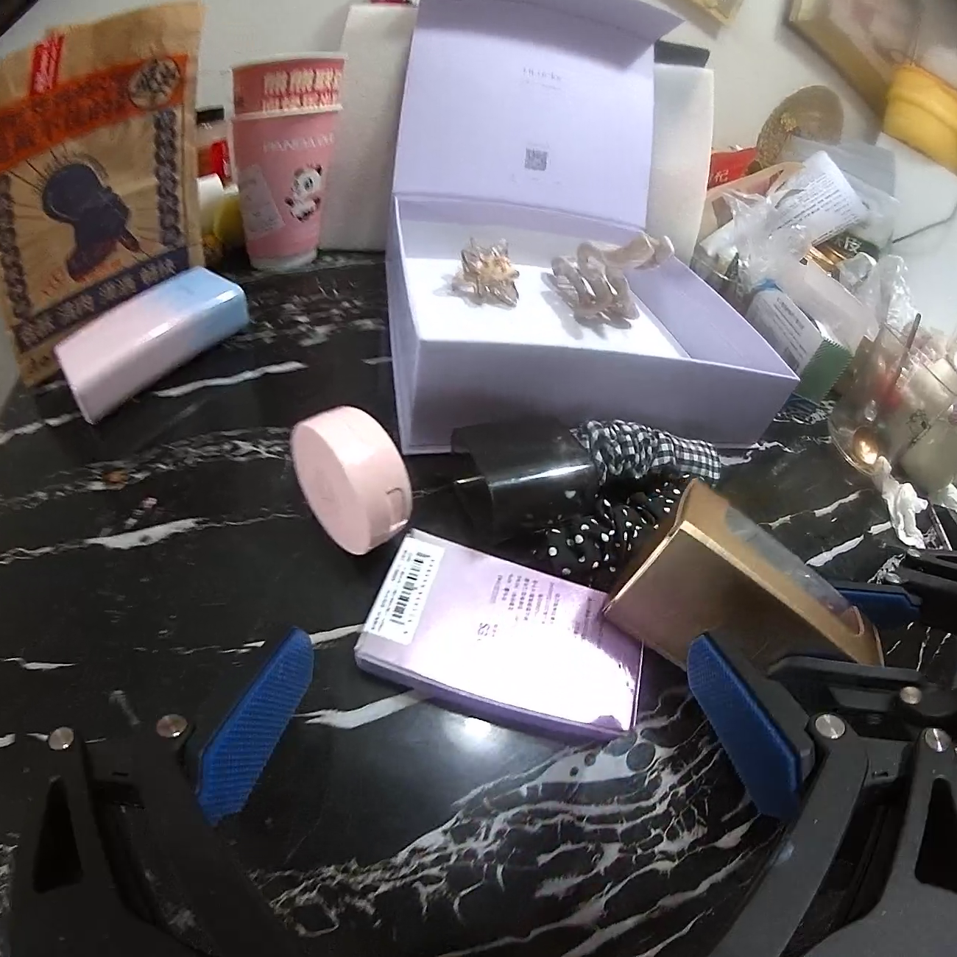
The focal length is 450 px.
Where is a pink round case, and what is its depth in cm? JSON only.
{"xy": [351, 486], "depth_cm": 13.1}
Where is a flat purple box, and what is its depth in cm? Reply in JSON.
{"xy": [498, 648], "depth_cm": 13.6}
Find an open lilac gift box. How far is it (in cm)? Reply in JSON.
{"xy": [719, 383], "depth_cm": 20.9}
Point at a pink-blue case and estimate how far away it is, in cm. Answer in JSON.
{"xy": [152, 339], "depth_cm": 18.1}
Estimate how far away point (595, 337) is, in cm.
29.8
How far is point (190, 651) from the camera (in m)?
0.126
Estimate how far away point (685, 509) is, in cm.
12.3
